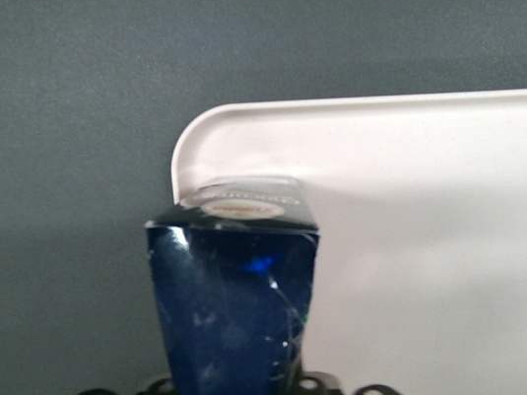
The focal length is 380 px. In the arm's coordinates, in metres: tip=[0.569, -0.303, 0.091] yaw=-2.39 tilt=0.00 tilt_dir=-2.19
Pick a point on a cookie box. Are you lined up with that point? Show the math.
Cookie box: at (233, 310)
Going straight down, the gripper lands at: (245, 329)
Offset right in the picture: about 0.004 m
Offset up in the picture: about 0.047 m
Picture right, in the arm's axes = (cos(yaw), sin(yaw)) = (cos(-2.39), sin(-2.39)) = (-0.731, -0.683)
Picture up, in the arm's axes = (-sin(yaw), cos(yaw)) = (0.683, -0.731)
Move = offset right * picture right + offset up * picture up = 0.004 * (-0.731, -0.683) + 0.047 * (0.683, -0.731) = (0.029, -0.037) m
Goal = tip + move = (0.569, -0.303) + (0.029, -0.037) = (0.598, -0.340) m
Distance to move = sqrt(0.029^2 + (-0.037)^2) = 0.047 m
Lined up (within 0.02 m)? 0.047 >= 0.02, so no
